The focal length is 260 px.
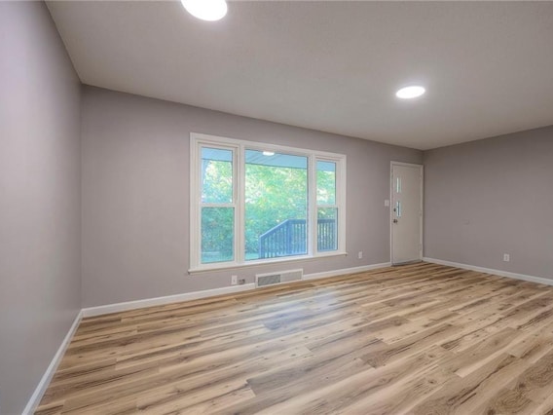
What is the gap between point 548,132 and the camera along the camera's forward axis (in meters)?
3.71

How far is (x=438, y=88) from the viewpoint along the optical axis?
2.61 meters

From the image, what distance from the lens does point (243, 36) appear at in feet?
6.31

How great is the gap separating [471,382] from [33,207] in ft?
9.37

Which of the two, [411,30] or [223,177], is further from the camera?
[223,177]

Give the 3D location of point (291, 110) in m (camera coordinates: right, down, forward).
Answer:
(0.20, -1.22, 3.33)

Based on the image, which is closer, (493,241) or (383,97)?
(383,97)

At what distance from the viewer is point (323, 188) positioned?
14.2 ft

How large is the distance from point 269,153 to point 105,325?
2732mm

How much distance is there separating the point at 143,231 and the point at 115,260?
39 centimetres

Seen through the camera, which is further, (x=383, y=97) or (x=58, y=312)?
(x=383, y=97)

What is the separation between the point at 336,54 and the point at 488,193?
406cm

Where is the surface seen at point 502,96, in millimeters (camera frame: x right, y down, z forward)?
(2461, -1200, 2752)

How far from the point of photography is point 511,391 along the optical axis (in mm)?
1556

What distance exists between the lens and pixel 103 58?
227 cm

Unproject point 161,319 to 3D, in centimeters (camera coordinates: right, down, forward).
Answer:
(-114, 111, 270)

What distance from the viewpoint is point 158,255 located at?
10.1 feet

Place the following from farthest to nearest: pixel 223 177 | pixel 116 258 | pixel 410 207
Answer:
pixel 410 207
pixel 223 177
pixel 116 258

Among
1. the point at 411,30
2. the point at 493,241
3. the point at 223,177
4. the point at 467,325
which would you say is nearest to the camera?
the point at 411,30

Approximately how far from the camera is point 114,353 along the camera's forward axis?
6.86 feet

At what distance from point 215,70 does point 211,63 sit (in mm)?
109

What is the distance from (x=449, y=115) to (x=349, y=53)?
7.03 ft

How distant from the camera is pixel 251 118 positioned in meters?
3.62
